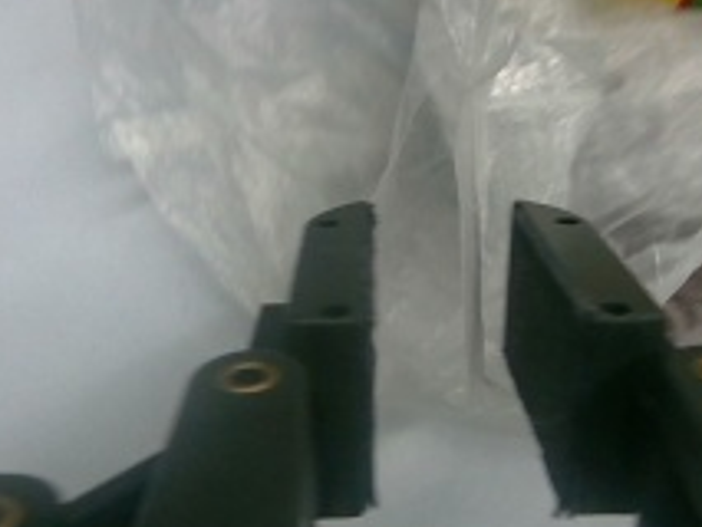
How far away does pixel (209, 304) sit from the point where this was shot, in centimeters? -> Roughly 15.5 cm
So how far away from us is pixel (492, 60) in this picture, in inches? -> Roughly 4.9 in
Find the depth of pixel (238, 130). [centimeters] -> Roughly 16.7 cm
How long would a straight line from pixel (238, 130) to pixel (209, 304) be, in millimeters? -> Roughly 42 mm
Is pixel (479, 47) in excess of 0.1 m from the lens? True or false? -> True
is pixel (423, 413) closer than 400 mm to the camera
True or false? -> True
